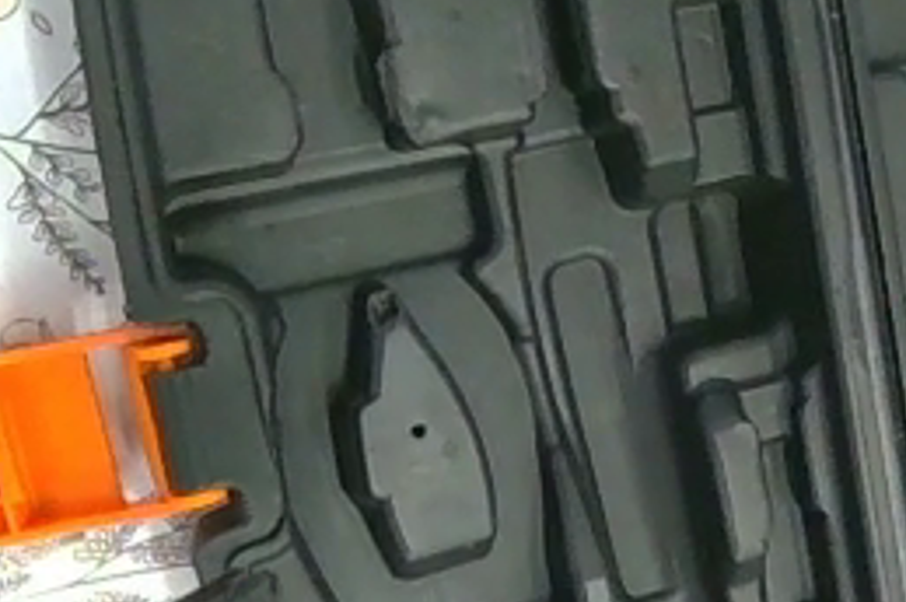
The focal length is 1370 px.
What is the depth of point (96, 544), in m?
0.271
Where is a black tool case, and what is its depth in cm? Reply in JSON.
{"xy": [715, 197], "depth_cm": 30.3}
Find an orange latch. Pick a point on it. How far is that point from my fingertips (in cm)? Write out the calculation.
Where the fingertips would meet: pixel (592, 595), depth ≈ 14.9 cm
Orange latch: pixel (54, 421), depth ≈ 25.8 cm
Forward = object depth − fingertip depth = 25.8 − 14.9 = 10.9 cm
Right of the fingertips ≈ -10.5 cm
Down from the fingertips ≈ -1.9 cm
Total distance = √(forward² + right² + down²) = √(10.9² + (-10.5)² + (-1.9)²) = 15.3 cm
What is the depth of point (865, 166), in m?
0.298
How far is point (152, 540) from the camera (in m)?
0.275
